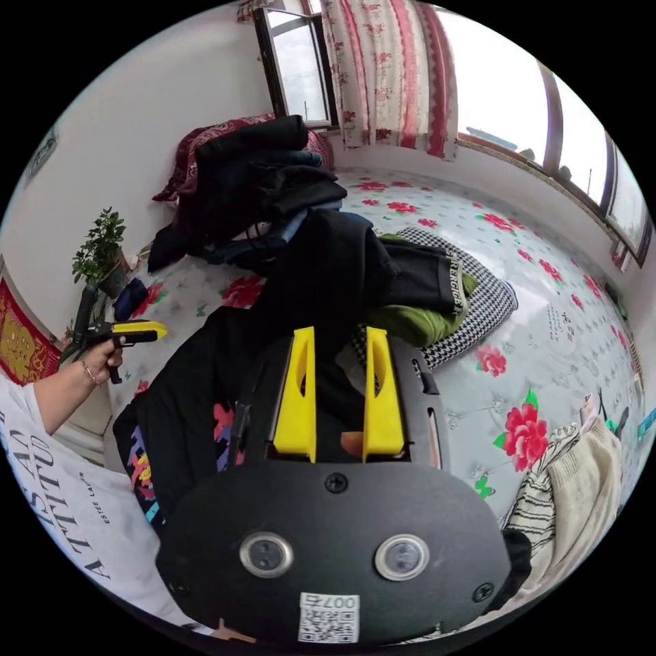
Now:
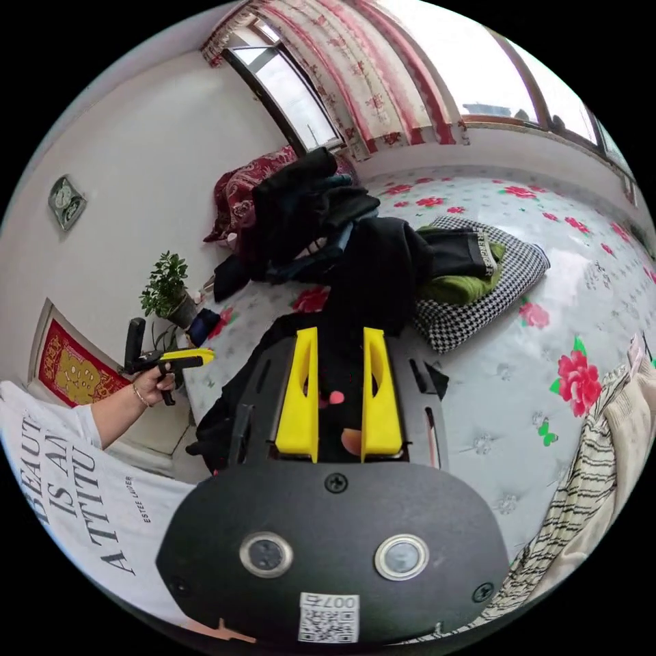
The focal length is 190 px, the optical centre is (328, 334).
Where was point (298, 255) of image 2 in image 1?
[236, 236]
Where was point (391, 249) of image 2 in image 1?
[341, 256]
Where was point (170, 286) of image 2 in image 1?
[105, 249]
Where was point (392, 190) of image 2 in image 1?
[365, 185]
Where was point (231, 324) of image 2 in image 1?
[157, 304]
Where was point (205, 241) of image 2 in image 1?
[154, 200]
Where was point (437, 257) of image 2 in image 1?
[398, 278]
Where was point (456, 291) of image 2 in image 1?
[412, 328]
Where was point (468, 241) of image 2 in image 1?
[439, 266]
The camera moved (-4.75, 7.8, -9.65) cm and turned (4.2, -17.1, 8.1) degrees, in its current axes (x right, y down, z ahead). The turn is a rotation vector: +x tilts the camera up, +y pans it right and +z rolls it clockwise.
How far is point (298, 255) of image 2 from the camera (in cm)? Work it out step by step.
Same point in image 1: (236, 236)
Lens distortion: too large to triangulate
Depth by eye ≈ 76.4 cm
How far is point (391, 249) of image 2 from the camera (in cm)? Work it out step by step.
Same point in image 1: (341, 256)
Lens distortion: too large to triangulate
Depth by eye ≈ 43.0 cm
